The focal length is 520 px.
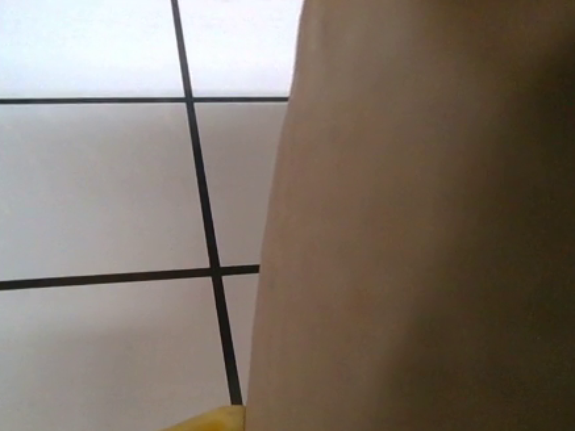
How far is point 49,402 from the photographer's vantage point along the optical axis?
0.506ft

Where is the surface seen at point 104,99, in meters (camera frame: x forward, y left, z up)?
(0.245, 0.088, 0.056)

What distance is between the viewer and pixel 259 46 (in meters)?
0.295

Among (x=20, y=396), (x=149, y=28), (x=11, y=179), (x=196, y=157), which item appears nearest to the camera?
(x=20, y=396)

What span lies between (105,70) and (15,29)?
5.8 centimetres

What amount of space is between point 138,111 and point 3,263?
99 mm

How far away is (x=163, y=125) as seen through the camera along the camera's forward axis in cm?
24.2

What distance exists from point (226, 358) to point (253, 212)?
0.218ft

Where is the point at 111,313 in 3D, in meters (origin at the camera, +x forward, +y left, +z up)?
(0.177, 0.062, -0.035)

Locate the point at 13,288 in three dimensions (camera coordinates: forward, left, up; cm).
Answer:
(17.6, 9.7, -2.6)

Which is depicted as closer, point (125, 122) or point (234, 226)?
point (234, 226)

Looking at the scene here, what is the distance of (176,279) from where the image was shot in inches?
7.53

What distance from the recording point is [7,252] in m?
0.184

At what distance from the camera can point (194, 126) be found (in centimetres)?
24.5

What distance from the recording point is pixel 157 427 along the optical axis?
0.156 meters

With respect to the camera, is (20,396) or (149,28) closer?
(20,396)

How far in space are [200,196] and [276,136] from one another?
5.4 centimetres

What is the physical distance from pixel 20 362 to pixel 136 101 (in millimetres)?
136

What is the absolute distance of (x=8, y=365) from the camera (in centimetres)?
15.9

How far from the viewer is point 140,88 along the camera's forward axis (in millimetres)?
255

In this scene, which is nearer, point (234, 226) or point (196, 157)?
point (234, 226)

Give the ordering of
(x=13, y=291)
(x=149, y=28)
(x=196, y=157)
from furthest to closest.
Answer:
(x=149, y=28), (x=196, y=157), (x=13, y=291)

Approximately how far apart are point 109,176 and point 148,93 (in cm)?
5.8
